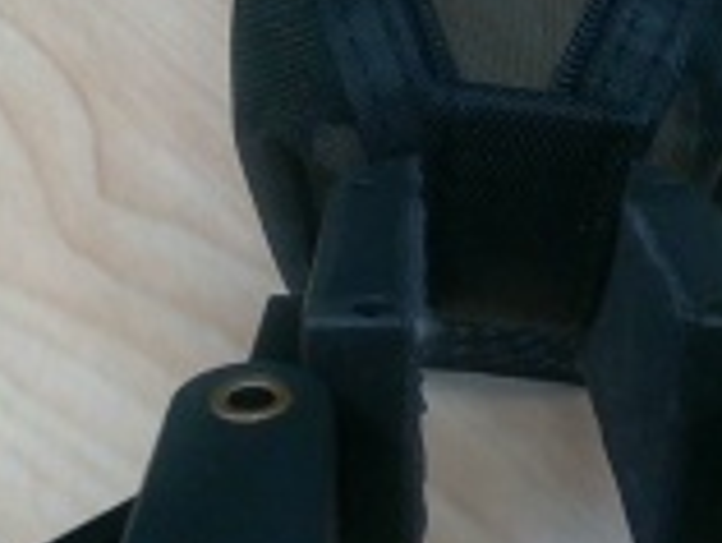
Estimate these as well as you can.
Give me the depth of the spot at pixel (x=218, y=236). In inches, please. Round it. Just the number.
7
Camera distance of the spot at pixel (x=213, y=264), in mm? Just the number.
176
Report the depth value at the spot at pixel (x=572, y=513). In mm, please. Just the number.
147
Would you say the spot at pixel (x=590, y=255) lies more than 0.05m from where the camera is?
Yes.
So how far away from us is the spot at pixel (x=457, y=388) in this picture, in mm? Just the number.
159
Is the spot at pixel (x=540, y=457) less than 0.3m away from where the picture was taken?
Yes.
